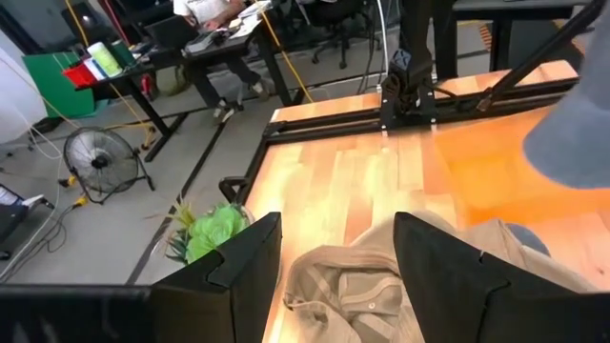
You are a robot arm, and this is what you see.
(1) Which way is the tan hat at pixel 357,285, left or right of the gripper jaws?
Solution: Right, that's it.
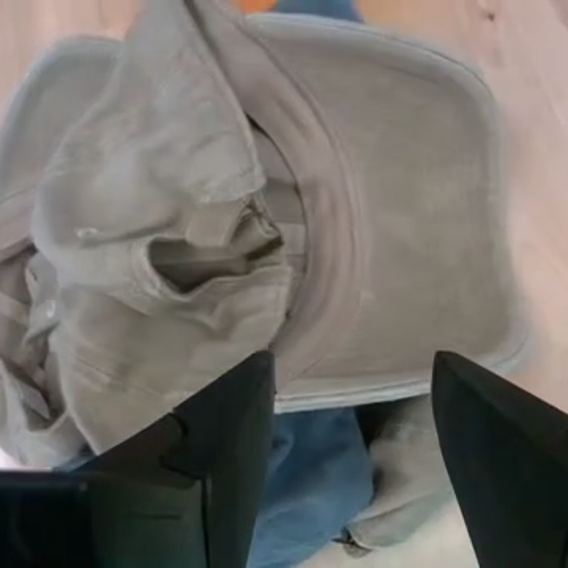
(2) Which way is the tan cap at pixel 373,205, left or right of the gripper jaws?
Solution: Right, that's it.
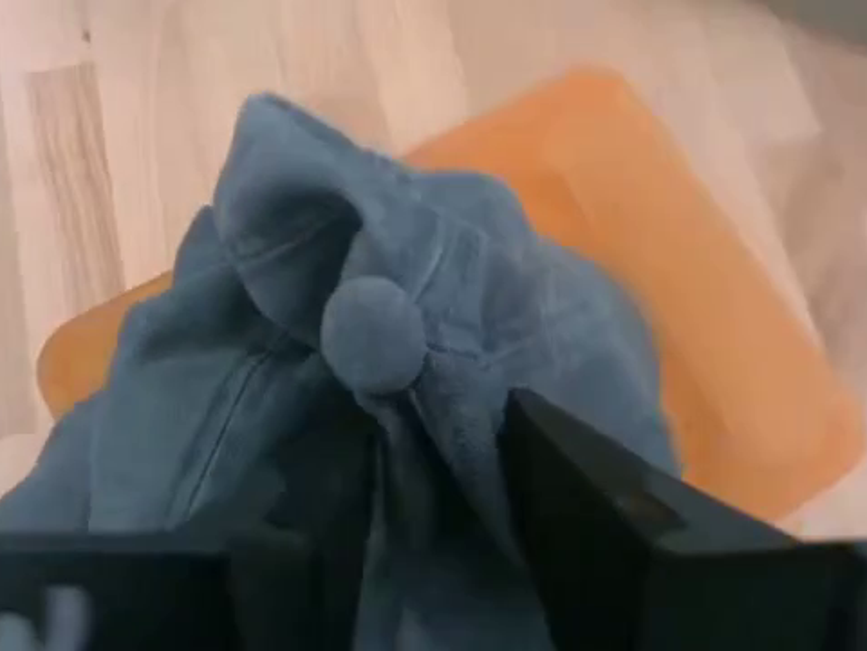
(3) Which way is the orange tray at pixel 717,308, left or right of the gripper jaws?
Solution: Right, that's it.
